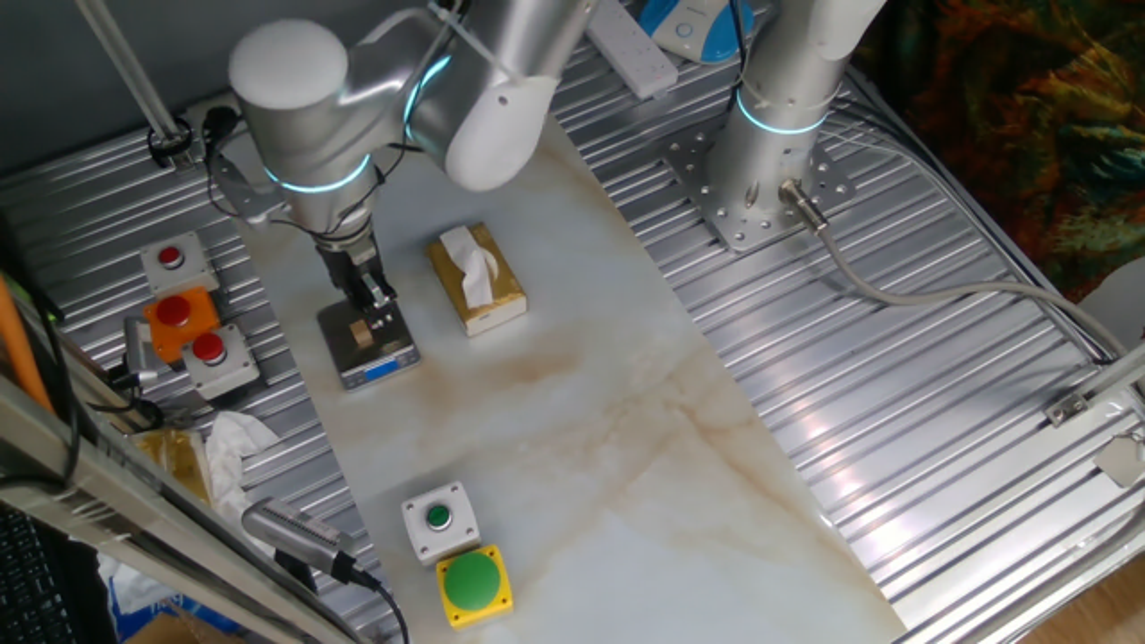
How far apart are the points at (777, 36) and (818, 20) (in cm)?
7.6
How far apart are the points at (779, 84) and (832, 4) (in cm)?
14.7
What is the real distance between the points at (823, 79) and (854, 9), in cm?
11.4
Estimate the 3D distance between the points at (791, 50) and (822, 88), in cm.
7.7
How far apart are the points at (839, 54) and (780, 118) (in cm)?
11.3
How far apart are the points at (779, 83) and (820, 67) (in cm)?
5.3
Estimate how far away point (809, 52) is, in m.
0.96
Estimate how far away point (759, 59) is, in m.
1.02
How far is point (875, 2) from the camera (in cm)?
91.9
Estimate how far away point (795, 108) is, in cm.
104.2
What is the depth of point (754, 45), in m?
1.02
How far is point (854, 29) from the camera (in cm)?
94.1
